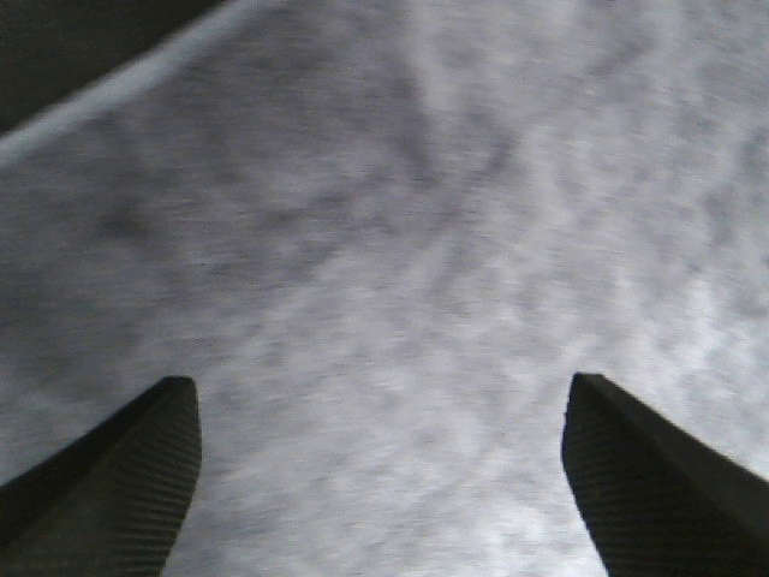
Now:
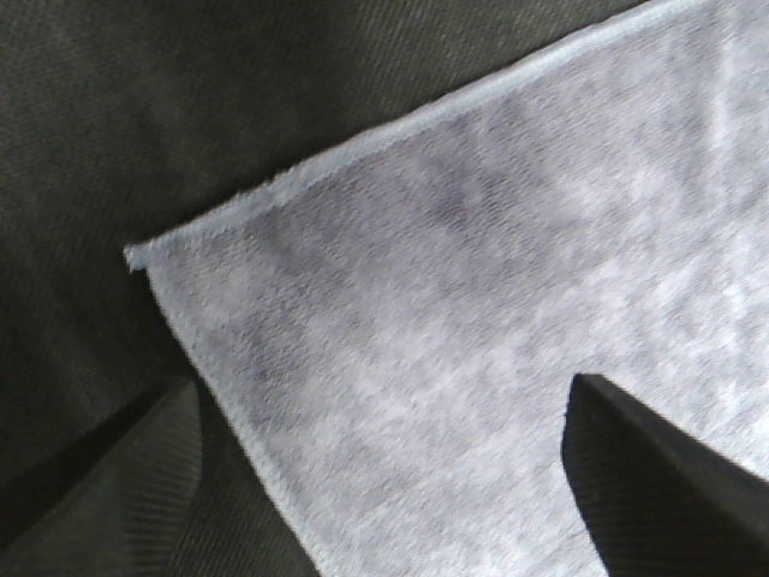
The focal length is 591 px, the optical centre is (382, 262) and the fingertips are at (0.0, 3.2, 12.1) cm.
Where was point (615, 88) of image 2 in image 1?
[292, 57]
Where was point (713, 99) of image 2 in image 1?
[418, 56]
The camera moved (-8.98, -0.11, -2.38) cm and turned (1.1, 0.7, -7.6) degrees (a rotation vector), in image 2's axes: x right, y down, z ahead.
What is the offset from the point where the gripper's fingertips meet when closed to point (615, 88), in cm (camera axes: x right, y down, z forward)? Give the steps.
In image 1: (292, 57)
Lens distortion: small
Without the rotation = (292, 57) rotated by (-1.1, -0.7, 7.6) degrees = (312, 59)
Disparity in x = 312 - 615 = -303 px
Pixels from centre = 312 - 382 = -70 px
Depth = (focal length * move right - pixels from centre * move ahead) / disparity = (591 * (-8.98) - (-70) * (-2.38)) / (-303) = (-5307.18 - 166.6) / (-303) = -5473.78 / (-303) = 18.1 cm
Right of the camera = (x - centre x) * depth / focal length = (615 - 382) * 18.1 / 591 = 7.1 cm
Down from the camera = (y - centre y) * depth / focal length = (88 - 262) * 18.1 / 591 = -5.3 cm
From the fingertips = (right, down, depth) - fingertips = (7.1, -5.3, 18.1) - (0.0, 3.2, 12.1) = (7.1, -8.5, 6.0) cm
If I closed now, would that point be between the fingertips? no
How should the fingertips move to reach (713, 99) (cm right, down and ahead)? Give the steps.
In image 1: (418, 56)
Lens distortion: small
Without the rotation = (418, 56) rotated by (-1.1, -0.7, 7.6) degrees = (437, 75)
Disparity in x = 437 - 713 = -276 px
Pixels from centre = 437 - 382 = 55 px
Depth = (focal length * move right - pixels from centre * move ahead) / disparity = (591 * (-8.98) - 55 * (-2.38)) / (-276) = (-5307.18 - (-130.9)) / (-276) = -5176.28 / (-276) = 18.8 cm
Right of the camera: about 10.4 cm
Down from the camera: about -5.1 cm
From the fingertips = (right, down, depth) - fingertips = (10.4, -5.1, 18.8) - (0.0, 3.2, 12.1) = (10.4, -8.3, 6.7) cm
If I closed now, would that point be between the fingertips? no
